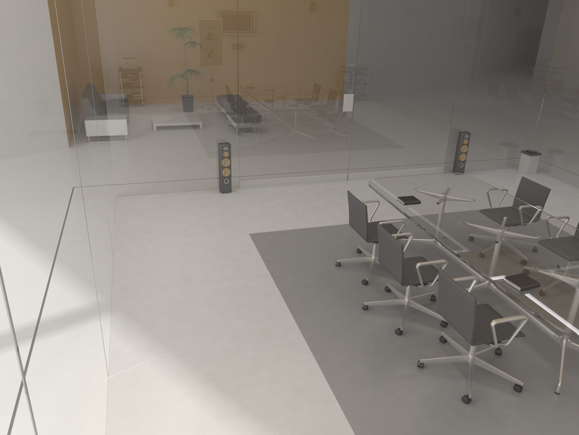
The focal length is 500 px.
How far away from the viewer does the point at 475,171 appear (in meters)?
8.45

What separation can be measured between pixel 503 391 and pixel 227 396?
1967 mm

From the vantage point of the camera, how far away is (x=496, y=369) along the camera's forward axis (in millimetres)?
3655

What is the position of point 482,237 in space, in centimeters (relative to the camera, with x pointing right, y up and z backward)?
(165, -17, -429)

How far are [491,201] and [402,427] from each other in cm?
272

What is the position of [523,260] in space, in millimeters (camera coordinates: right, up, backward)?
(1822, -337, -3907)

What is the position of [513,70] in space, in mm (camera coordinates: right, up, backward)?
(3538, 2322, -7934)

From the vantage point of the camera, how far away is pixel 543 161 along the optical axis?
843 cm

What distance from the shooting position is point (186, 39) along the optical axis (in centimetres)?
636

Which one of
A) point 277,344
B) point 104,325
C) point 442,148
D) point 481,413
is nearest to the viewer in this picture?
point 481,413

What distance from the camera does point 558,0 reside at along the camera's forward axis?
7.69m

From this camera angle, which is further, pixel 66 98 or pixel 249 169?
pixel 249 169

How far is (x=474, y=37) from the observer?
752cm

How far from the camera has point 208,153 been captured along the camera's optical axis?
276 inches

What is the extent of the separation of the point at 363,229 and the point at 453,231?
843 millimetres

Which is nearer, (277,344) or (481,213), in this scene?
(277,344)

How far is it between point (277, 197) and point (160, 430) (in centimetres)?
424

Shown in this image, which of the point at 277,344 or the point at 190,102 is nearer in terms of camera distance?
the point at 277,344

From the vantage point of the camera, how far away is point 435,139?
315 inches

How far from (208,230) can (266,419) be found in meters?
3.02

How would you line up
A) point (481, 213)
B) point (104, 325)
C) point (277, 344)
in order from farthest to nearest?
point (481, 213)
point (277, 344)
point (104, 325)

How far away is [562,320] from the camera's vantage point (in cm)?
317

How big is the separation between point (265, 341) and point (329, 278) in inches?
47.0
